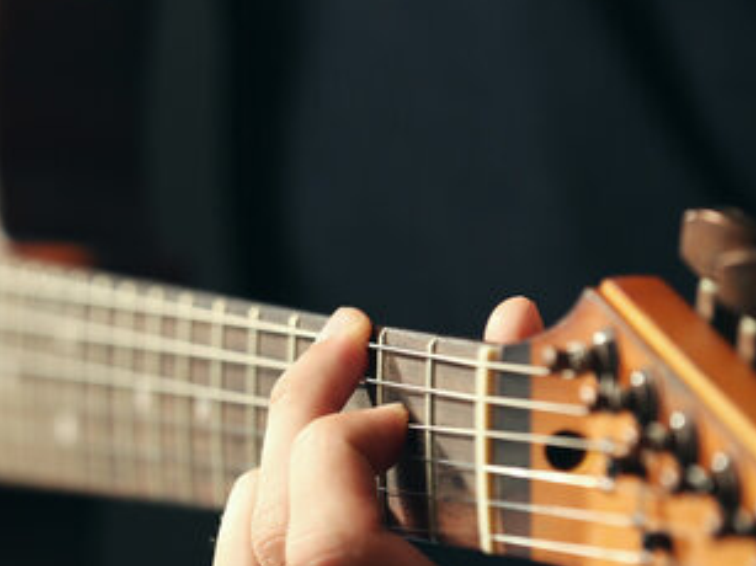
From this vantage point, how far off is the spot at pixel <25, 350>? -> 0.635m.
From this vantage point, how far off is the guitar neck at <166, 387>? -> 0.555m.
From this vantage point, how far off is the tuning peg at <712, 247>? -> 0.441m.
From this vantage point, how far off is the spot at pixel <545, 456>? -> 0.456m.
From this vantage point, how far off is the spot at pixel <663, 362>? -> 0.441m.
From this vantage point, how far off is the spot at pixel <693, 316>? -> 0.444m.
